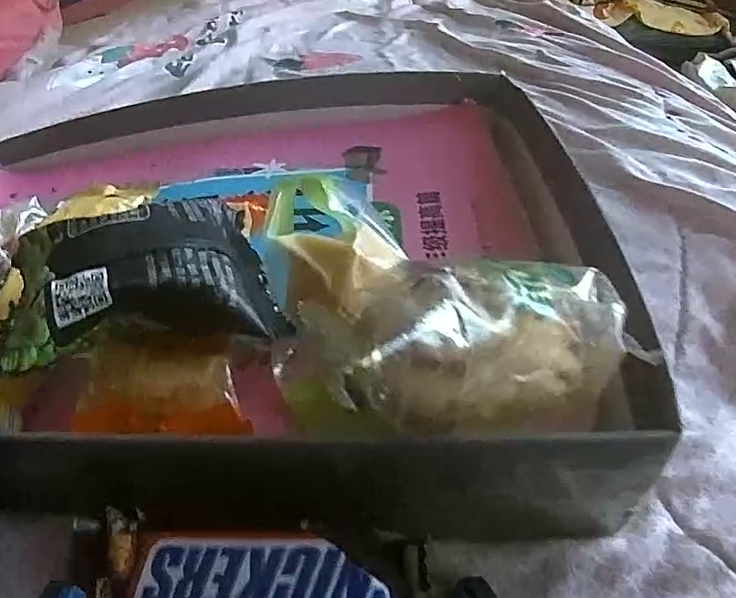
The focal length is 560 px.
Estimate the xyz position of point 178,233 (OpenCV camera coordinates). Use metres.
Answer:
(-0.044, -0.017, 0.128)

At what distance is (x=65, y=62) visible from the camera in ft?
1.888

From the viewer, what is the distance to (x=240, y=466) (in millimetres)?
101

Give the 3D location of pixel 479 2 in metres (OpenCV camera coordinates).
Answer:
(0.158, -0.395, 0.654)

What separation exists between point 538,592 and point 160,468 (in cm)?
8.7

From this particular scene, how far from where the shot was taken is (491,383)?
0.099 m

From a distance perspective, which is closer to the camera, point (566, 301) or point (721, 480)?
point (566, 301)

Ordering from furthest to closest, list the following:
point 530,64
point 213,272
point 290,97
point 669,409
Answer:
1. point 530,64
2. point 290,97
3. point 213,272
4. point 669,409

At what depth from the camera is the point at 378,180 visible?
23.6cm

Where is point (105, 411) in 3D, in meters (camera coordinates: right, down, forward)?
(-0.062, 0.025, 0.121)

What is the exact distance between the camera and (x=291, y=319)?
0.139 meters

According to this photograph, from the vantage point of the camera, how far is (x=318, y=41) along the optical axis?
50.4cm

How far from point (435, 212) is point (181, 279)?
12.0cm

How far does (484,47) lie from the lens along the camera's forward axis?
45.2 cm

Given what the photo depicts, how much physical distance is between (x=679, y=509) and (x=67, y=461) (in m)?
0.148

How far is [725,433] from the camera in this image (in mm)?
139

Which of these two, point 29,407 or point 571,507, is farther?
point 29,407

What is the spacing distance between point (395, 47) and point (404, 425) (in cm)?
45.3

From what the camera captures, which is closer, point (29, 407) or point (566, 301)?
point (566, 301)

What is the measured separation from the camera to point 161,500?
0.109 meters

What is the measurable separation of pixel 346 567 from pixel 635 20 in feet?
5.205

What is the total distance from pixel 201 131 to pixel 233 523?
9.43 inches

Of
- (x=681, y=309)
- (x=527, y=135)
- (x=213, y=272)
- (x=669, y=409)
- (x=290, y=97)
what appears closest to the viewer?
(x=669, y=409)
